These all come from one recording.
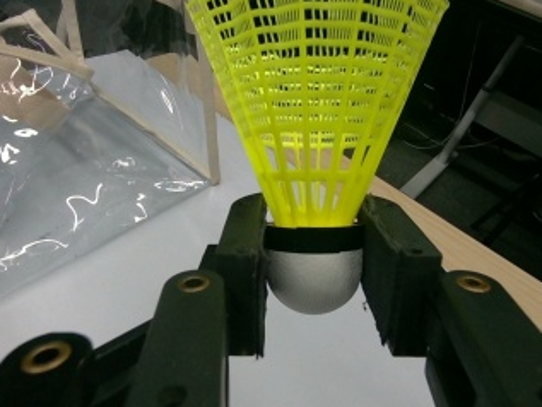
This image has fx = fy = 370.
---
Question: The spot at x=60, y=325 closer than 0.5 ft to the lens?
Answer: No.

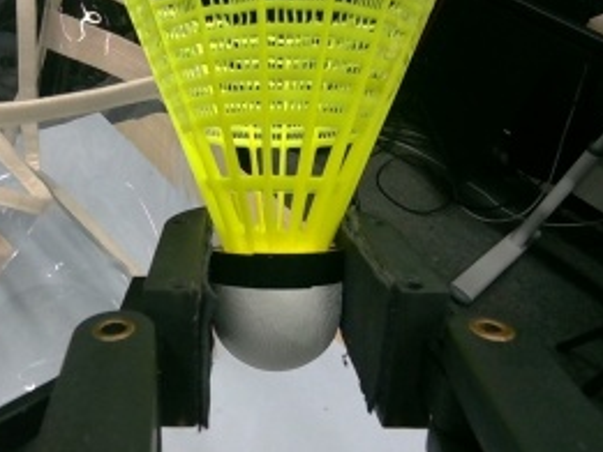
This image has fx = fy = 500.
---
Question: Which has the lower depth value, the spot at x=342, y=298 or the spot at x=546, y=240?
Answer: The spot at x=342, y=298.

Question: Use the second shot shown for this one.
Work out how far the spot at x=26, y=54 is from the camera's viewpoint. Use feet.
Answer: 1.0 ft.

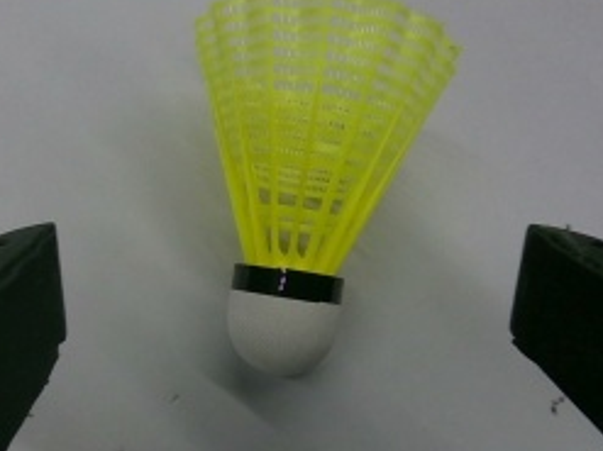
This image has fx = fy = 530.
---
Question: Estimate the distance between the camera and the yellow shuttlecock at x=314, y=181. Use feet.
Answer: 0.4 ft.

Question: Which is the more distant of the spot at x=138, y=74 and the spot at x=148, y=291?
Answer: The spot at x=138, y=74.

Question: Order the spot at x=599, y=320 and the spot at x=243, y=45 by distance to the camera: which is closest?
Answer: The spot at x=599, y=320.

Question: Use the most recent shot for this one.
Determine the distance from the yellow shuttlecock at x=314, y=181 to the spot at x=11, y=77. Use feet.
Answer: 0.3 ft.

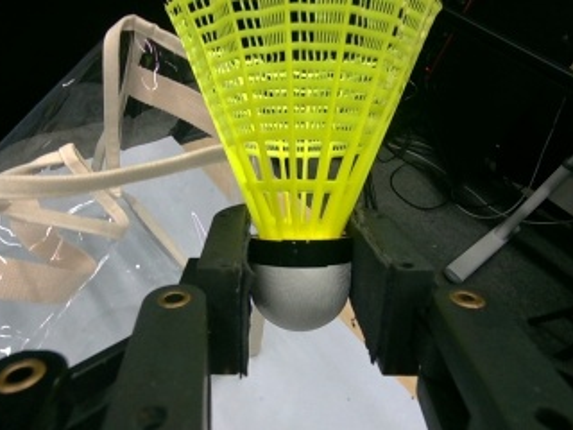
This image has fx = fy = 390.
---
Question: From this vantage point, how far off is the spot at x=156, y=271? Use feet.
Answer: 1.2 ft.

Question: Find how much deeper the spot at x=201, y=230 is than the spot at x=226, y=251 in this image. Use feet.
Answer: 1.1 ft.

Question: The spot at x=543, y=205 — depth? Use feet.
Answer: 4.9 ft.

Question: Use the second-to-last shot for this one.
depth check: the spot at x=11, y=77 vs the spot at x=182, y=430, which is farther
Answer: The spot at x=11, y=77.

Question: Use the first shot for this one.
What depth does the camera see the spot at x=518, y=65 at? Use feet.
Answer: 4.3 ft.

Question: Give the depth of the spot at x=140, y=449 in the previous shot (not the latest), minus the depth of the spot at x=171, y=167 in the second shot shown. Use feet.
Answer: -1.2 ft.

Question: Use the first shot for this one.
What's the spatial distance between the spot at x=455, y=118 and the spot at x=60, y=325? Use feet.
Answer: 6.2 ft.

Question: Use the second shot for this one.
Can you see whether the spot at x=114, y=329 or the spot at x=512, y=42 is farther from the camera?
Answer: The spot at x=512, y=42.

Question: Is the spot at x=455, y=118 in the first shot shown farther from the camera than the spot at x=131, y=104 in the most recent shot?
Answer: Yes.

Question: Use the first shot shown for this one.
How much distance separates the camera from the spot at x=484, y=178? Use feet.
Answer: 5.3 ft.

